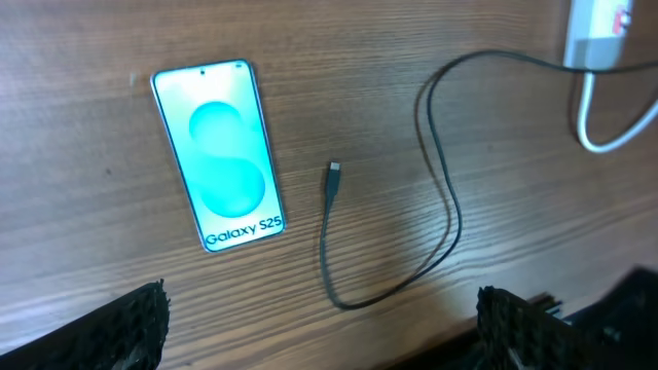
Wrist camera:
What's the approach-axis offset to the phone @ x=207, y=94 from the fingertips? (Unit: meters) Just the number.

0.176

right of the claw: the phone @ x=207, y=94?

no

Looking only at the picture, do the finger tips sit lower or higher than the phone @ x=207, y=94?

lower

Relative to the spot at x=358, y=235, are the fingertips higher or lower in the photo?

lower

